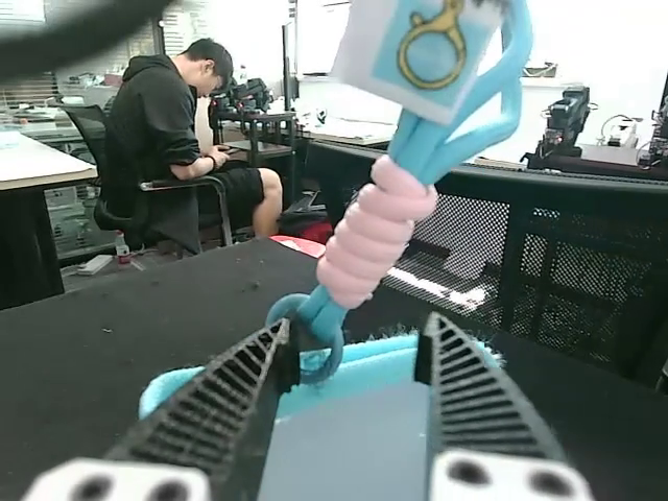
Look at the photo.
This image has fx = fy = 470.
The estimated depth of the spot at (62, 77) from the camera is 2608 mm.
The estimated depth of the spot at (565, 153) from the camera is 1175 mm.
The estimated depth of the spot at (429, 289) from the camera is 607 mm.
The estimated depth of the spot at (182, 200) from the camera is 1743 mm.
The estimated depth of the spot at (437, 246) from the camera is 574 mm.
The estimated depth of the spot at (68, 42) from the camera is 2565 mm.
